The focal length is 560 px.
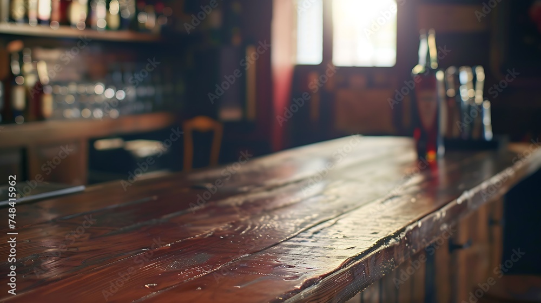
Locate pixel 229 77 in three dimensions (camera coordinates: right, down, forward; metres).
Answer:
(-0.33, -0.60, 4.59)

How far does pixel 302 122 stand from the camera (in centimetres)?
488

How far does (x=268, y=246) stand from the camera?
0.84 meters

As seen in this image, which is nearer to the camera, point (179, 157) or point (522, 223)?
point (522, 223)

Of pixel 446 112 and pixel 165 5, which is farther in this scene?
pixel 165 5

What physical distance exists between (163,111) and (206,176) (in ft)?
9.39

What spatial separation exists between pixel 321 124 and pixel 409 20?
3.69 feet

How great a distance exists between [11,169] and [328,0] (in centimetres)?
282

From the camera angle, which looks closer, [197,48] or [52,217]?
[52,217]

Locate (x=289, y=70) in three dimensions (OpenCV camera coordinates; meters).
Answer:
(0.16, -0.70, 4.80)

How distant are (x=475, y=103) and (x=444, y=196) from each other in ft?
3.72

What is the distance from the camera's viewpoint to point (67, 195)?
1.27 meters

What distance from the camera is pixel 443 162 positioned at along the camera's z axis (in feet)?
6.41

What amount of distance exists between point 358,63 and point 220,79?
1.15 metres

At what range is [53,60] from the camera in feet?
12.6

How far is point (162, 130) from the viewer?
15.0 ft

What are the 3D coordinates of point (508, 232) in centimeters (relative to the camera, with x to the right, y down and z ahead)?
(115, 39, 271)

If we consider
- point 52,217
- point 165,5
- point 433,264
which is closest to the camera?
point 52,217

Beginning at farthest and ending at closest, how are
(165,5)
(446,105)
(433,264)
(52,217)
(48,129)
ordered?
1. (165,5)
2. (48,129)
3. (446,105)
4. (433,264)
5. (52,217)

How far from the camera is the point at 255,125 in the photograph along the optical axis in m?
4.70

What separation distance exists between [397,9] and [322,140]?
4.08ft

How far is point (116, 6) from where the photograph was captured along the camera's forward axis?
3863 millimetres

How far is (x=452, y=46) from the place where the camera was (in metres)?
3.88
